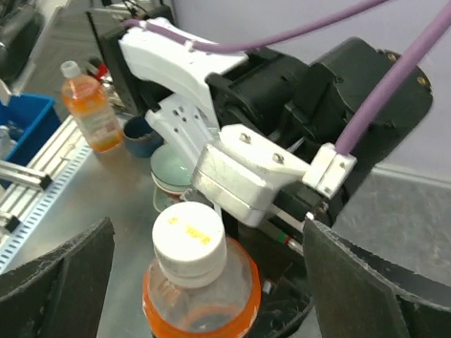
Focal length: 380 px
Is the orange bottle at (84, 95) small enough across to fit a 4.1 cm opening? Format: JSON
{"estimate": false}
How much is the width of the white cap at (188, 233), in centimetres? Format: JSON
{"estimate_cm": 2.8}
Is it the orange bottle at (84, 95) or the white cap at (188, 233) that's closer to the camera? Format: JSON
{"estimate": "white cap"}
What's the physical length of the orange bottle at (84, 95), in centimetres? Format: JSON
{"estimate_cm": 19.6}
